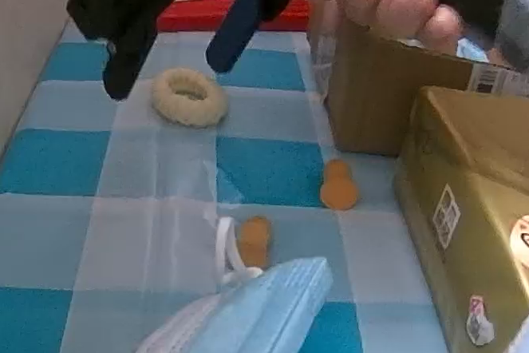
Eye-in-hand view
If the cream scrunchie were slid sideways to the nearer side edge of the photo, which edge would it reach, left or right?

left

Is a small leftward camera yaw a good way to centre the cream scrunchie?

yes

